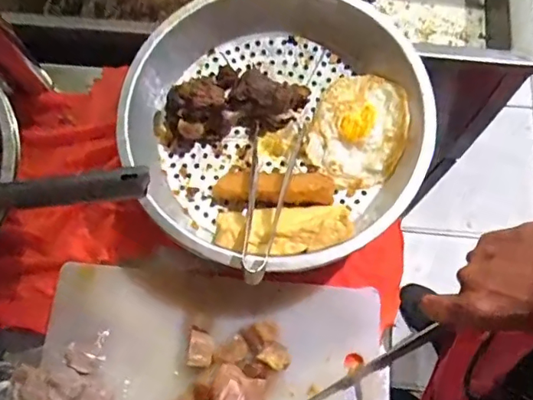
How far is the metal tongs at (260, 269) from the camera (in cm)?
43.4
